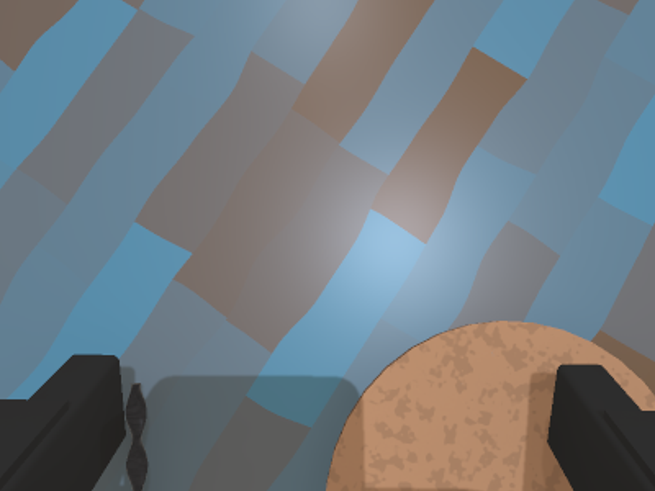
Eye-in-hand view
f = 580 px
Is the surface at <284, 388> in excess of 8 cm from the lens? yes
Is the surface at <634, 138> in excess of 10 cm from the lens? yes
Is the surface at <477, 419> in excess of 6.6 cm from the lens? yes
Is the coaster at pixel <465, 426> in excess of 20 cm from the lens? no
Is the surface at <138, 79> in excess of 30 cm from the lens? no
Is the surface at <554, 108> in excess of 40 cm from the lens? no
